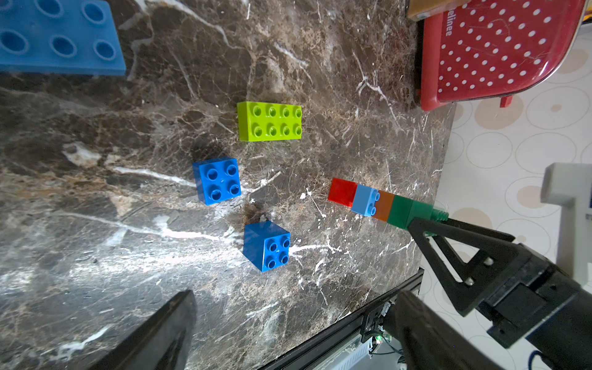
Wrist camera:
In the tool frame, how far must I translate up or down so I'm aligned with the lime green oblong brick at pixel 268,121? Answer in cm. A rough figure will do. 5 centimeters up
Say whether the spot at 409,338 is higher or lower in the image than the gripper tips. lower
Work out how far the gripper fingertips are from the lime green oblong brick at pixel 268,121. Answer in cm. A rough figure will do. about 15 centimeters
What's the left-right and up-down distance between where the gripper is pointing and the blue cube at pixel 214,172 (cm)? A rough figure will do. 6 centimeters left / 2 centimeters up
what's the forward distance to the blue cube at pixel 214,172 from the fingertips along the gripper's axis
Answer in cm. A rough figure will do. about 9 centimeters
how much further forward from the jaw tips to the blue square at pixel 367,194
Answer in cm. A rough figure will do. about 15 centimeters
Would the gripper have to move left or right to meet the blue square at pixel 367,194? right
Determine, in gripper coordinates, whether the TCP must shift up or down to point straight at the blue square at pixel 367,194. down
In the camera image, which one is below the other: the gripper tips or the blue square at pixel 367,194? the gripper tips
